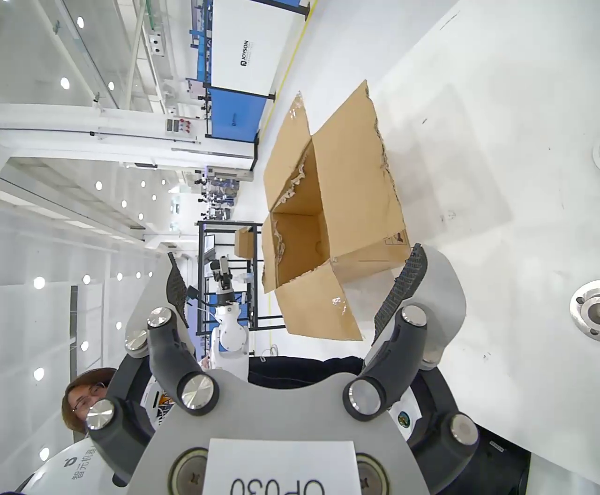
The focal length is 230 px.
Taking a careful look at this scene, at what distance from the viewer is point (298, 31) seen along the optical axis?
279.8 cm

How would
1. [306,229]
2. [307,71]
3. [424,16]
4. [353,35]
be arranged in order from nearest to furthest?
[306,229] < [424,16] < [353,35] < [307,71]

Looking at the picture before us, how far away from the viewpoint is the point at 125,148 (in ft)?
14.01

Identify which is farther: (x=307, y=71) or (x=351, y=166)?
(x=307, y=71)

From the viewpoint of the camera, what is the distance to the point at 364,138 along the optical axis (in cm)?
29.2

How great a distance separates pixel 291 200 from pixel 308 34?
290.6cm

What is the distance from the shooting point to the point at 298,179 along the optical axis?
51.8 cm

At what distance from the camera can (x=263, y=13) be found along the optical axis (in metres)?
2.44

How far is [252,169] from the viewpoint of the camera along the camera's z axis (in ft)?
17.54

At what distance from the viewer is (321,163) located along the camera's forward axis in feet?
1.23

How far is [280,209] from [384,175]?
1.343ft

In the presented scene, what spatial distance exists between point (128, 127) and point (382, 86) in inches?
190.96

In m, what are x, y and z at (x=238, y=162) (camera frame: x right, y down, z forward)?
(-1.133, -1.681, 5.025)

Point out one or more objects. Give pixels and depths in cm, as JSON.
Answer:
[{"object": "open cardboard box", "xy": [348, 188], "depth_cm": 31.7}]

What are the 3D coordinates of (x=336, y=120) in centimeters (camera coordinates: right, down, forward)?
(7.4, -18.3, 34.5)

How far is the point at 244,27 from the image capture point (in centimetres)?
259.8

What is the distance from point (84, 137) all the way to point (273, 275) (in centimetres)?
538.9

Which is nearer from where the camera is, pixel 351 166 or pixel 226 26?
pixel 351 166
